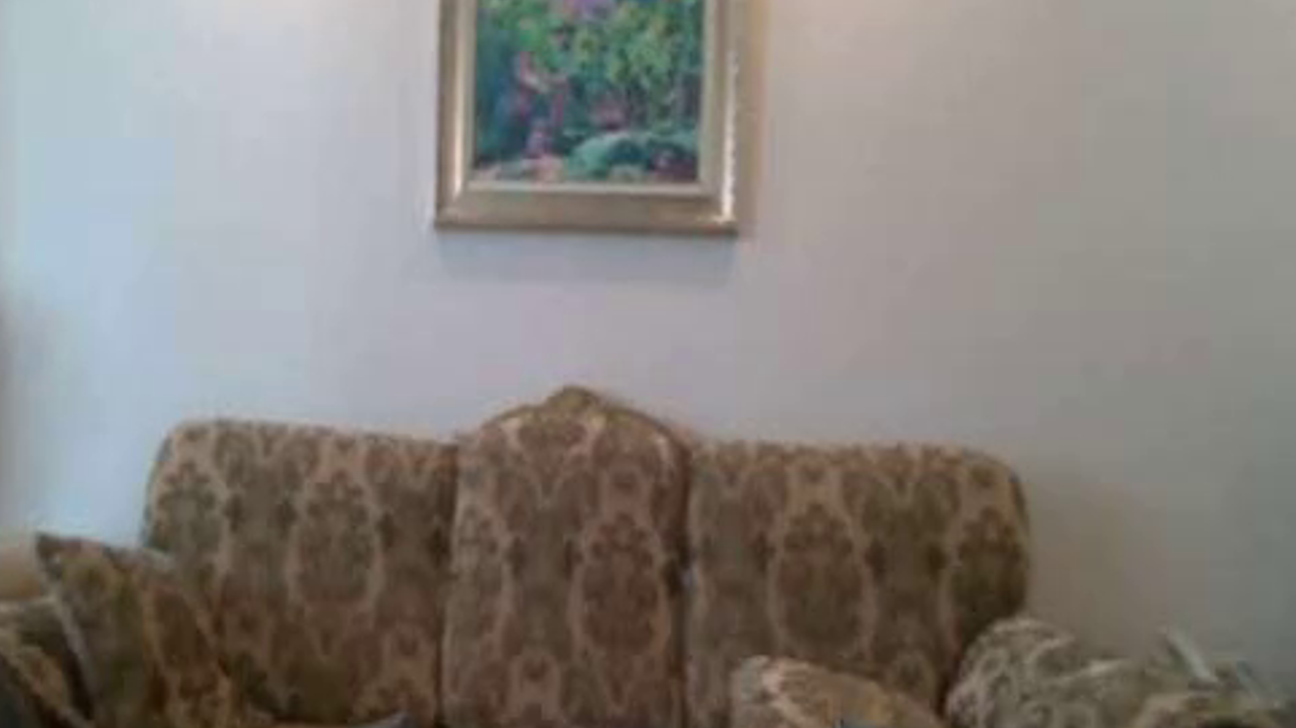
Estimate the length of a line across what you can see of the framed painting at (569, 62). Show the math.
Real size ≈ 77.9 cm
Endpoints: (439, 60), (741, 66)
Size in the image = √((741 - 439)² + (66 - 60)²) = 302 px
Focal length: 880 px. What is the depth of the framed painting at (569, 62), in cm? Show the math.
Distance from the camera = focal length × real size / size in the image = 880 × 77.9 / 302 = 227.0 cm
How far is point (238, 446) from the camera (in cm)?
205.3
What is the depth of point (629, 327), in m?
2.264
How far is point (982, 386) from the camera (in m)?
2.178
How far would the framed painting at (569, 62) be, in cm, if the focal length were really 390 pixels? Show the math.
Distance from the camera = focal length × real size / size in the image = 390 × 77.9 / 302 = 100.6 cm
